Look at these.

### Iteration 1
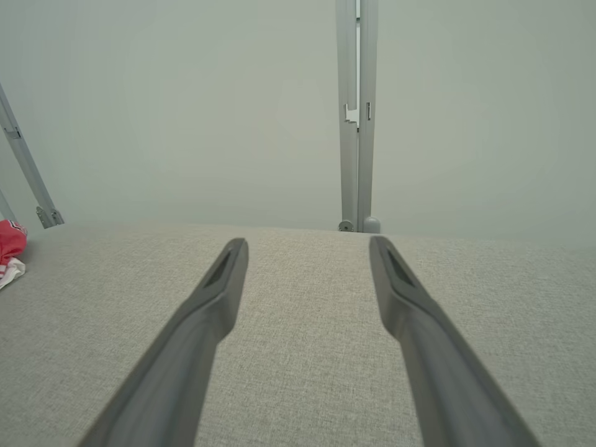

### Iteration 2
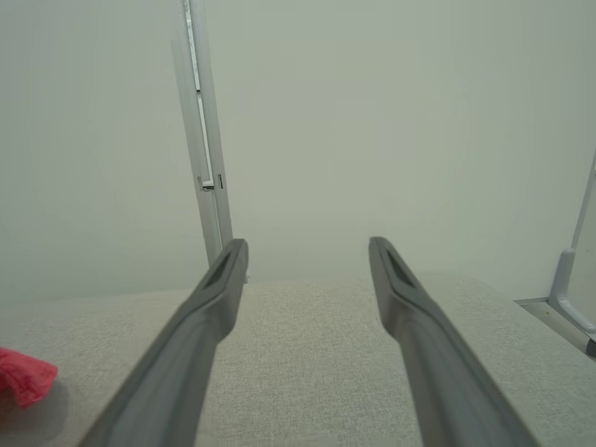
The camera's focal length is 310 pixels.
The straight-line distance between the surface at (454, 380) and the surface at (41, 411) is 0.380 m.
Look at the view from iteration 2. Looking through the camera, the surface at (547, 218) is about 0.817 m away.
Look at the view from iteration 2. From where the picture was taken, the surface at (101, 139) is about 0.680 m away.
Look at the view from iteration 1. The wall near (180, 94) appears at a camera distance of 0.705 m.
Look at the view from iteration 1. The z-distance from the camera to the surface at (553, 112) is 0.534 m.
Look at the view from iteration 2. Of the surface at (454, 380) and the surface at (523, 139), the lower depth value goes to the surface at (454, 380).
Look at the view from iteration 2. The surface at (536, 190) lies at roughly 0.790 m from the camera.
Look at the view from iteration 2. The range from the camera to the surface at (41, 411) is 0.278 m.
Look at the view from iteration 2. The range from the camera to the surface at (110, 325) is 0.406 m.
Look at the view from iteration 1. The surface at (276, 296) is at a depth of 0.308 m.
